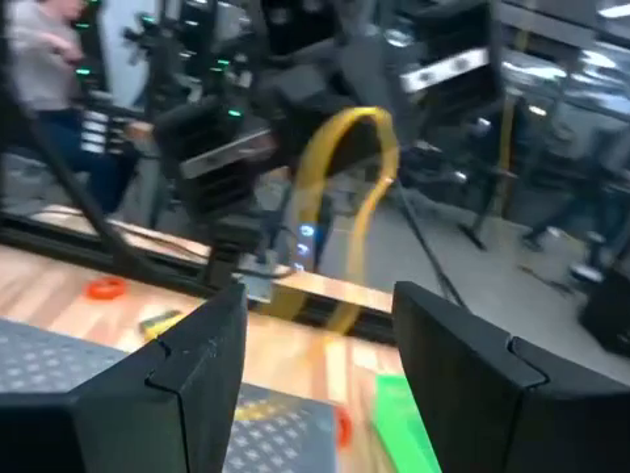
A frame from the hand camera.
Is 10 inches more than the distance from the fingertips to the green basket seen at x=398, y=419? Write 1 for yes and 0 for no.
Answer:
0
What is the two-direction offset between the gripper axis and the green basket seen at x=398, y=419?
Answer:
4.1 inches right and 11.3 inches down
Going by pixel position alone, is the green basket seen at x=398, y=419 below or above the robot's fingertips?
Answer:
below
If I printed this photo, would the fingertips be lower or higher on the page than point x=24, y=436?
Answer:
higher
